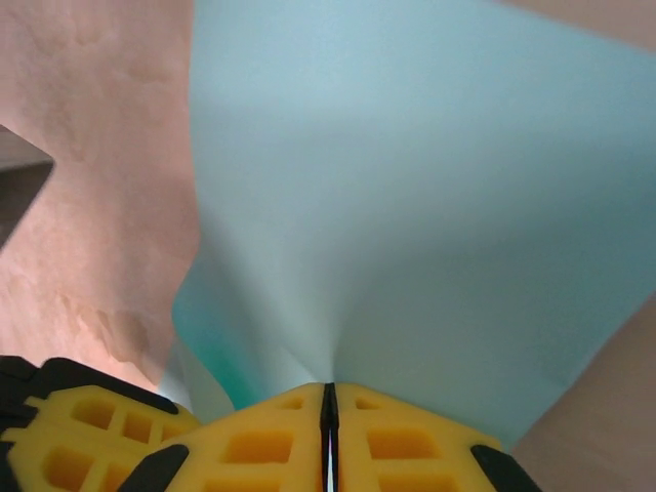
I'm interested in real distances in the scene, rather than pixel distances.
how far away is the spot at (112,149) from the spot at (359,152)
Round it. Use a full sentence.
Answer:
The distance from the spot at (359,152) to the spot at (112,149) is 11 cm.
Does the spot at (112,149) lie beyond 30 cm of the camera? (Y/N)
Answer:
N
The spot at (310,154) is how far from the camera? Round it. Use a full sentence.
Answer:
The z-distance from the camera to the spot at (310,154) is 10 cm.
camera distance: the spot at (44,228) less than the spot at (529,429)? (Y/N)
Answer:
N
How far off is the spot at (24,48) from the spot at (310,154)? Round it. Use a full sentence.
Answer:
A straight line from the spot at (310,154) to the spot at (24,48) would be 16 cm long.
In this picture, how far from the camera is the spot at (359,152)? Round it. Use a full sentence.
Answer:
By my estimate, the spot at (359,152) is 9 cm from the camera.
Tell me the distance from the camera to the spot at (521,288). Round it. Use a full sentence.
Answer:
From where the picture was taken, the spot at (521,288) is about 8 cm away.
